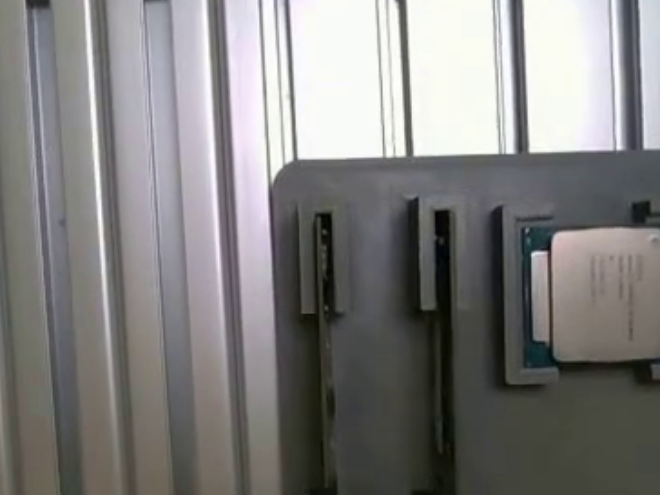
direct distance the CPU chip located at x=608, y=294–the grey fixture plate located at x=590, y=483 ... 66 mm
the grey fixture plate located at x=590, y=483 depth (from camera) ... 237 mm
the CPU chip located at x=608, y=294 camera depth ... 226 mm
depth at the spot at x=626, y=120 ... 251 mm
